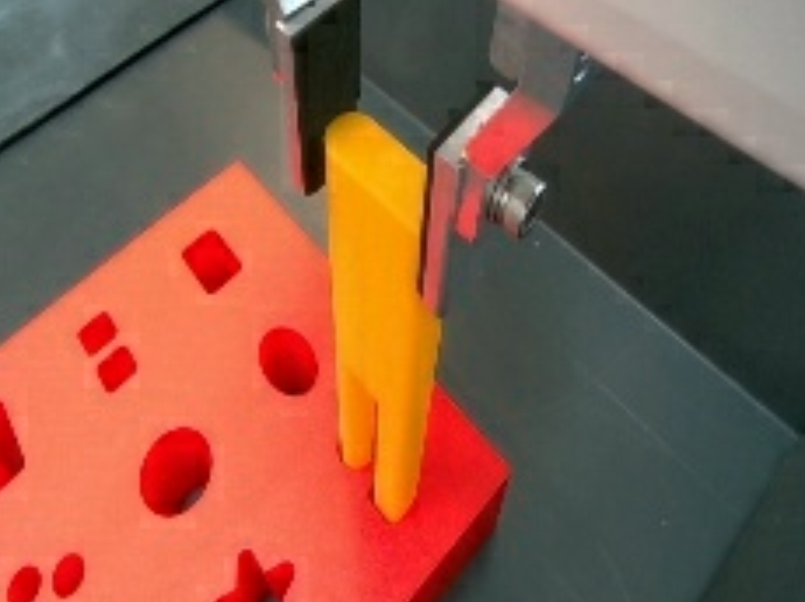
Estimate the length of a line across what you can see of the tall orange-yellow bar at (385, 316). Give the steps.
Real size ≈ 14.5 cm
Edge pixels: (375, 122), (397, 521)
Size in pixels = √((397 − 375)² + (521 − 122)²) = 400 px
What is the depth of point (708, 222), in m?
0.295
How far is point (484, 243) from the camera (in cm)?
38.1
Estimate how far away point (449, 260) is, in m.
0.126
